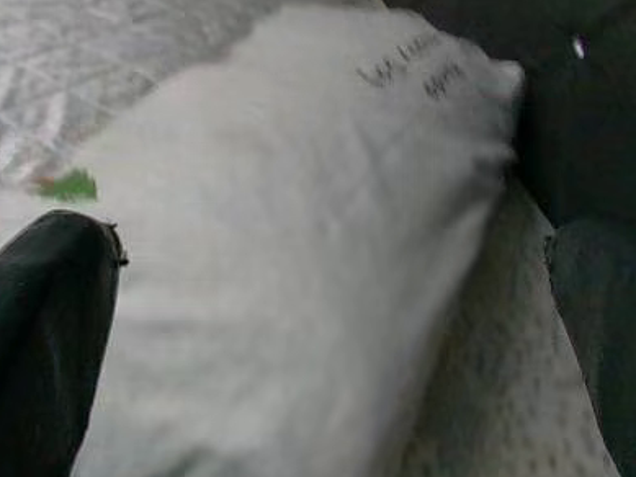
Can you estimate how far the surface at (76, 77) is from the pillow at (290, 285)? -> 55.4 centimetres
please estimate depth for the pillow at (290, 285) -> 39.1 centimetres
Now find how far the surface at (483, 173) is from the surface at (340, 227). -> 18.5 centimetres
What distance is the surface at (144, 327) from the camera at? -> 37.9 centimetres
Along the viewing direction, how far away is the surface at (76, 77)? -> 80.8 centimetres
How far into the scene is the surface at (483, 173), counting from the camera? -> 56.1 centimetres
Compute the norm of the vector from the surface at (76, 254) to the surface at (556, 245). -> 7.2 centimetres
